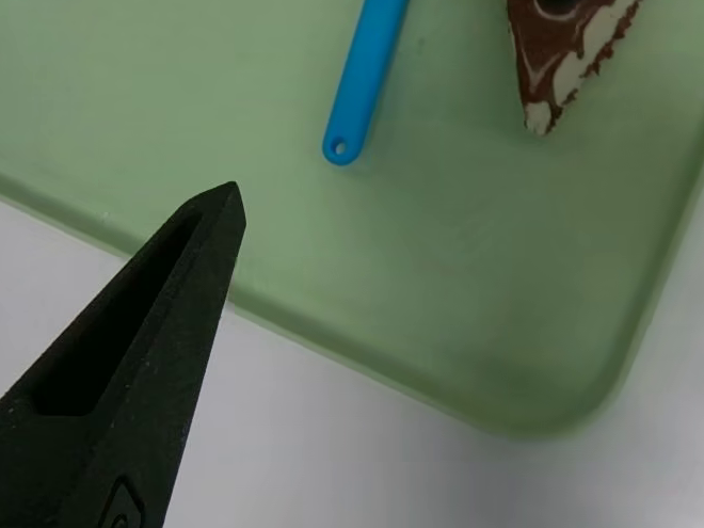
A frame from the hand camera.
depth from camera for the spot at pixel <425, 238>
0.248m.
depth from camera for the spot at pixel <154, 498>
0.088m.
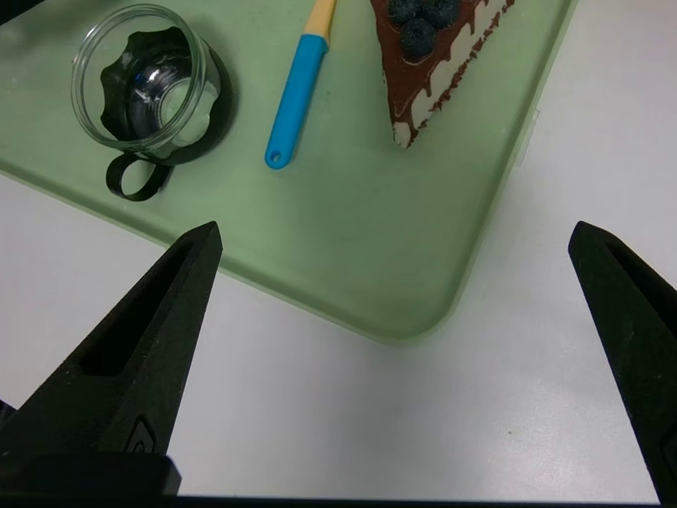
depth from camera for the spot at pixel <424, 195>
0.244m.
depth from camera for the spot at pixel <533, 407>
0.224m.
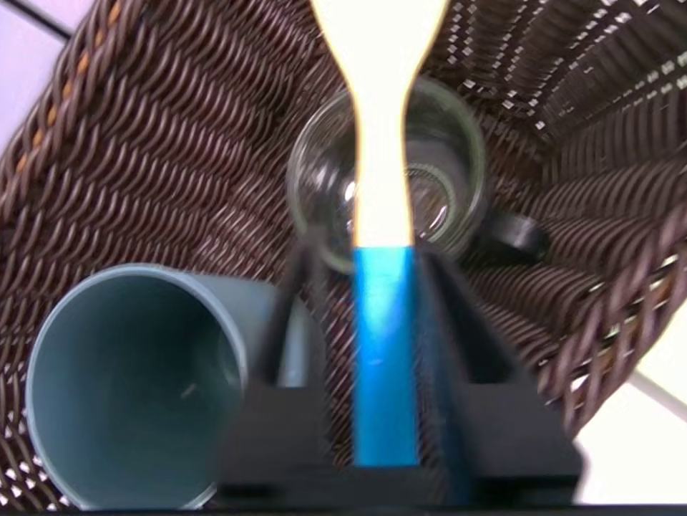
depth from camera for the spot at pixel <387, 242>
0.117m.
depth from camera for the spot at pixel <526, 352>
0.138m.
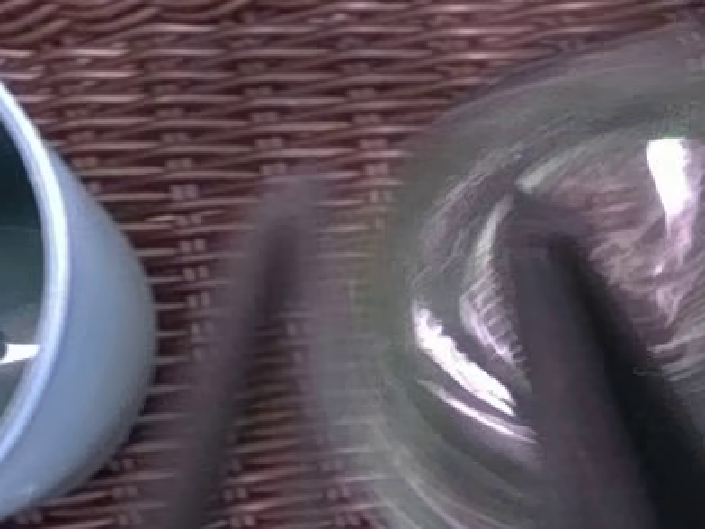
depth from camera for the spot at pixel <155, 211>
0.255m.
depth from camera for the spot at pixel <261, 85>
0.260m.
